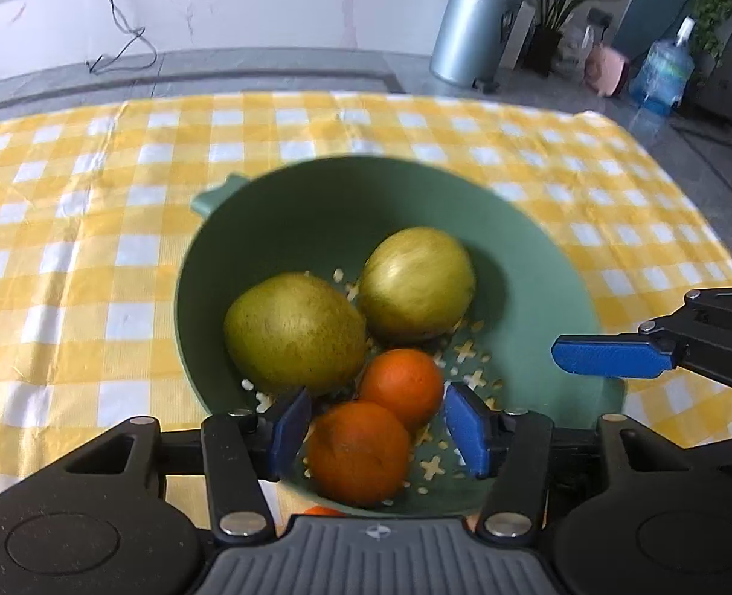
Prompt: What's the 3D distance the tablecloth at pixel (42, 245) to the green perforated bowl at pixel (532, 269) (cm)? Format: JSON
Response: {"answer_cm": 32.3}

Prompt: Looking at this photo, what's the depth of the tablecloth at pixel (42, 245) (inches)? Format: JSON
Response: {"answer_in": 10.1}

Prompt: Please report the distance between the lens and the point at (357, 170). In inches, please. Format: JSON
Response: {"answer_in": 9.6}

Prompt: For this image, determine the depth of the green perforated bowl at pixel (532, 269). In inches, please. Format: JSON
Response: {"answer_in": 9.4}

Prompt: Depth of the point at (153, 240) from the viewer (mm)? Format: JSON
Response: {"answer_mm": 279}

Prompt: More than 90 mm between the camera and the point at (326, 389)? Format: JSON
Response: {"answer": true}

